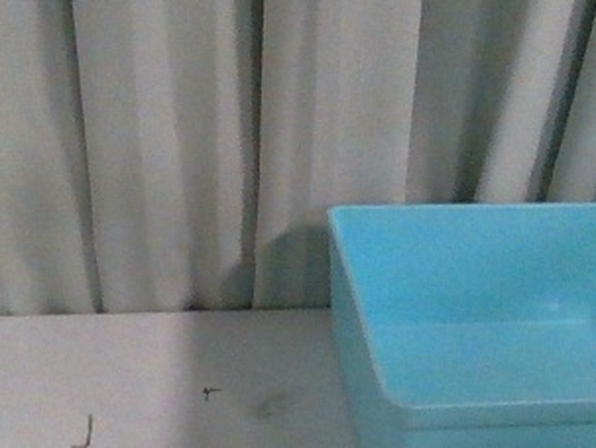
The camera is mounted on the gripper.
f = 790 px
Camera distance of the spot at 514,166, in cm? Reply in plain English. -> That's 60.1cm.
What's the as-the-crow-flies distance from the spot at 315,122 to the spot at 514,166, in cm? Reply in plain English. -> They're about 16.0cm apart.
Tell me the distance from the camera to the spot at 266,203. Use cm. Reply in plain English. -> Looks like 58.3cm.
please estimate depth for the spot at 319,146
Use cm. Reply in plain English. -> I'd estimate 56.2cm.
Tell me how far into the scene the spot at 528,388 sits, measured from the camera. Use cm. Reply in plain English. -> The spot at 528,388 sits about 55.3cm away.
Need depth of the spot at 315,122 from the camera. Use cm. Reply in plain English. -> It's 55.1cm away.
